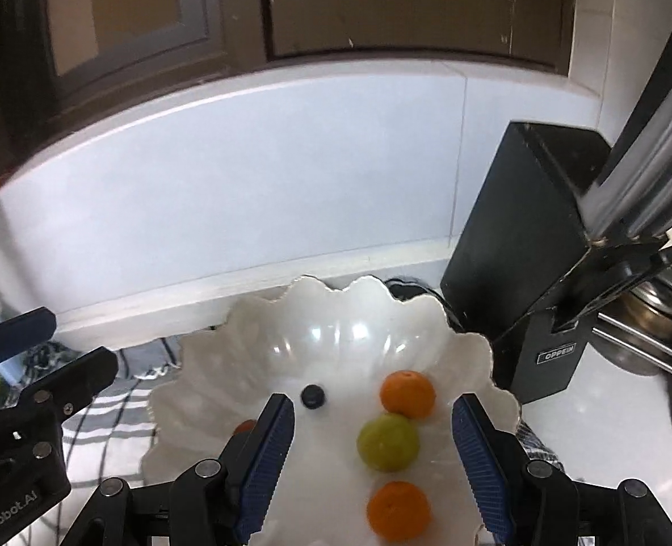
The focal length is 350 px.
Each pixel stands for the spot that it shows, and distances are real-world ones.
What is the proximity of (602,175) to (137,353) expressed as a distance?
18.08 inches

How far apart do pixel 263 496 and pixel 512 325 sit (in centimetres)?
22.2

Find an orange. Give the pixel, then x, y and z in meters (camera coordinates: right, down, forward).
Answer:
(407, 393), at (0.056, 0.095, 0.261)

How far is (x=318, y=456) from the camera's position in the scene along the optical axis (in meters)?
0.26

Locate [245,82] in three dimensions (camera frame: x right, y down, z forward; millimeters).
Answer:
(-86, -174, 278)

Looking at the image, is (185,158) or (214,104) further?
(185,158)

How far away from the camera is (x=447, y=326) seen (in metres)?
0.29

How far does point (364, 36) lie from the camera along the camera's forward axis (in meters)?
0.29

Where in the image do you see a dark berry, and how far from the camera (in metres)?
[314, 396], 0.292 metres

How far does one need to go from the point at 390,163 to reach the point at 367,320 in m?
0.15

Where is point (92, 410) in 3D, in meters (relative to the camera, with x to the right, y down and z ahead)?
(-0.291, 0.149, 0.313)

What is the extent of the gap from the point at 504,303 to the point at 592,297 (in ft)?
0.28

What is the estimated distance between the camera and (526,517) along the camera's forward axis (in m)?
0.05

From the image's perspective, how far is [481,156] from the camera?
327 millimetres

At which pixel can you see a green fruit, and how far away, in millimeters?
(387, 440), 228 millimeters

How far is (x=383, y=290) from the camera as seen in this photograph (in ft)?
1.06

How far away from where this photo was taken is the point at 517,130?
0.632 ft

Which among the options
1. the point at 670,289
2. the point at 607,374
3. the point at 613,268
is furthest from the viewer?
the point at 607,374

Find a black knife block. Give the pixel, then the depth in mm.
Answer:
(527, 256), 204 mm

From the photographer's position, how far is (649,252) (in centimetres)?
13.6

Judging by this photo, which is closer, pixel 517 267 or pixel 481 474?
pixel 481 474
